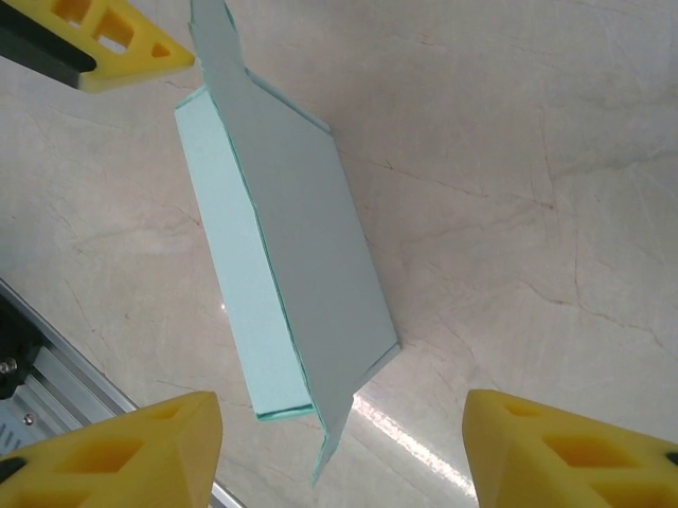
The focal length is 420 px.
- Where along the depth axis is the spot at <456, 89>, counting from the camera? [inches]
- 9.9 in.
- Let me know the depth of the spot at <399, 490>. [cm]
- 26.0 cm.
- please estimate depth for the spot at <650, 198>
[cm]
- 22.0 cm.
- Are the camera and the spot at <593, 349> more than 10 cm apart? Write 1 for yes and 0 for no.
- 1
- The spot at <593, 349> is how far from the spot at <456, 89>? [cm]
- 17.0 cm.
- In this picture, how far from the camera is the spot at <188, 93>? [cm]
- 31.3 cm.
